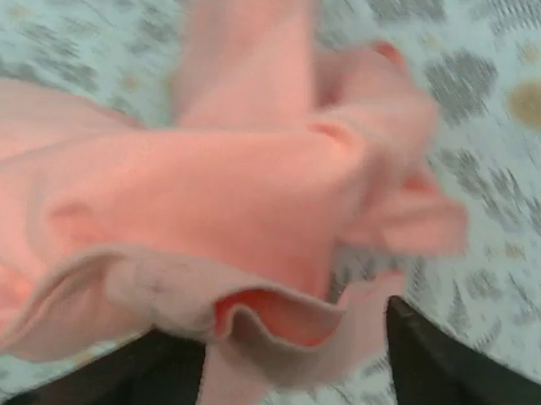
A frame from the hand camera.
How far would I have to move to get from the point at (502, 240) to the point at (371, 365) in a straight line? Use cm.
Roughly 13.7 cm
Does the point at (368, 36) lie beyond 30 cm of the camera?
Yep
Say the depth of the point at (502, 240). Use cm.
Roughly 37.1 cm
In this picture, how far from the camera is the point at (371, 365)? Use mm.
Roughly 370 mm
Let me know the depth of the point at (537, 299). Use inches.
Roughly 14.0 in
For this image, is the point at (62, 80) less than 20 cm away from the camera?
Nope
